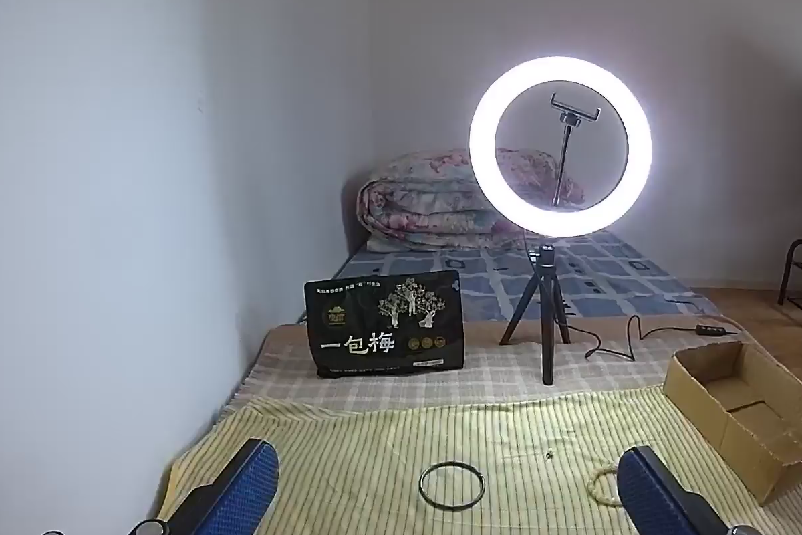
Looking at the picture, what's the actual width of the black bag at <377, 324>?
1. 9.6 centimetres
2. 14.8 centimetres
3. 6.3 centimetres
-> 2
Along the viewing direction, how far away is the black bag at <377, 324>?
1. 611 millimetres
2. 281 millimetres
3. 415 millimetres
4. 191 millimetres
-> 1
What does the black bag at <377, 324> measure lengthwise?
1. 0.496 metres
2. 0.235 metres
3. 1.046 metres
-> 2
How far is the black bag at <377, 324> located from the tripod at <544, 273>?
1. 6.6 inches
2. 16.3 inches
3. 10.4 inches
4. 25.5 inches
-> 3
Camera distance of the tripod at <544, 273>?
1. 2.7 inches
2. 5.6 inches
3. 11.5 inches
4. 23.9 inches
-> 4
